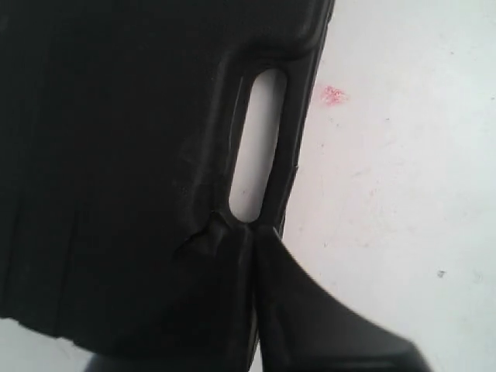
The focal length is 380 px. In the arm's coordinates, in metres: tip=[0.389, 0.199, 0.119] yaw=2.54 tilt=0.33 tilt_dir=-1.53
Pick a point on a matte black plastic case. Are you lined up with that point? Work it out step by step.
Matte black plastic case: pixel (128, 259)
Where the gripper would land: (282, 214)
Error right in the picture ≈ -0.086 m
Error up in the picture ≈ -0.027 m
Picture right, in the arm's axes = (cos(yaw), sin(yaw)) = (cos(2.54), sin(2.54)) = (-0.824, 0.566)
Picture up, in the arm's axes = (-sin(yaw), cos(yaw)) = (-0.566, -0.824)
Move = error right · picture right + error up · picture up = -0.086 · (-0.824, 0.566) + (-0.027) · (-0.566, -0.824) = (0.086, -0.026) m
Goal = tip + move = (0.389, 0.199) + (0.086, -0.026) = (0.475, 0.173) m
Distance to move = √(0.086² + (-0.026)²) = 0.090 m
Lined up (within 0.02 m)? 0.090 ≥ 0.02, so no
